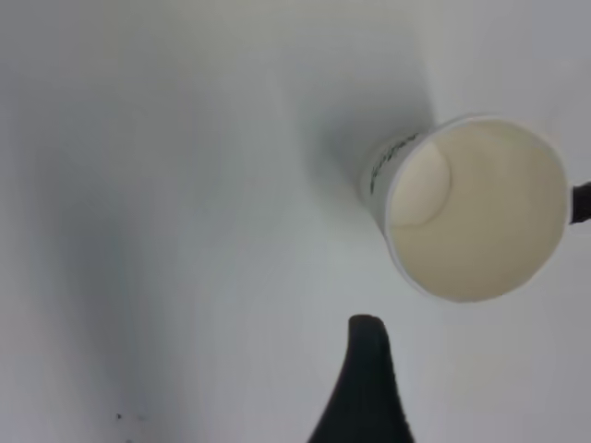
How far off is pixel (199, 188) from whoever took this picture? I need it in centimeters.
Its depth is about 35.9 centimeters.
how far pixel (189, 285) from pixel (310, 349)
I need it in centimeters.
They're about 9.5 centimeters apart.
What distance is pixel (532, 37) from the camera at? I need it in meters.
Approximately 0.361 meters.
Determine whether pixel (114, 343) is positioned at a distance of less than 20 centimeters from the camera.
no
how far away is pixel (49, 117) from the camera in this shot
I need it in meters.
It's 0.337 meters away.
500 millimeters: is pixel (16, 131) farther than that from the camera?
no
